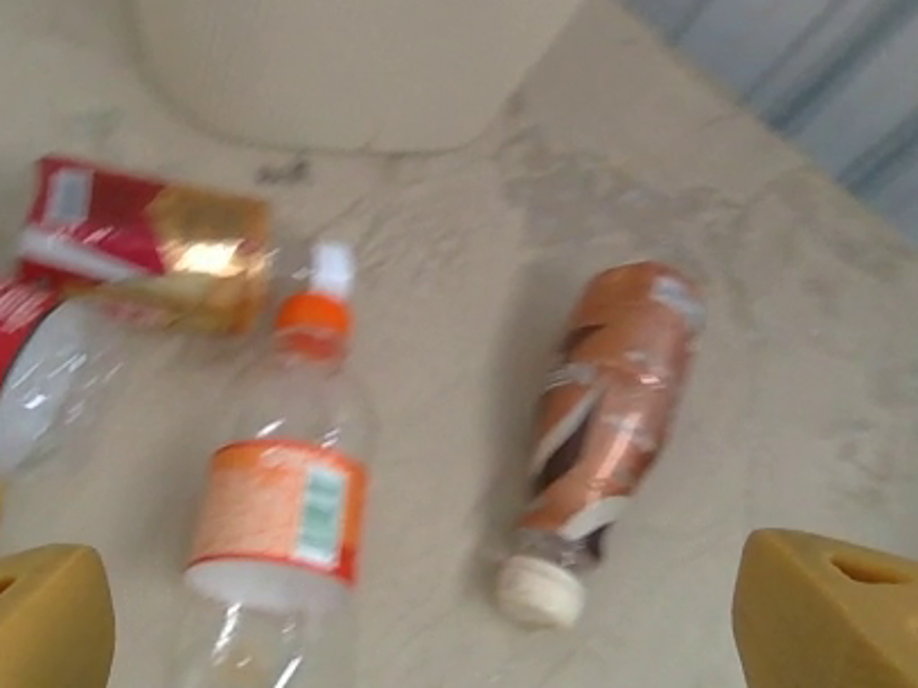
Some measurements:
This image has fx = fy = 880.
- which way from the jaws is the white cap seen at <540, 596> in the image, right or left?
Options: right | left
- right
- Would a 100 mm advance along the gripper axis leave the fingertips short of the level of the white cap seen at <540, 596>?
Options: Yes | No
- Yes
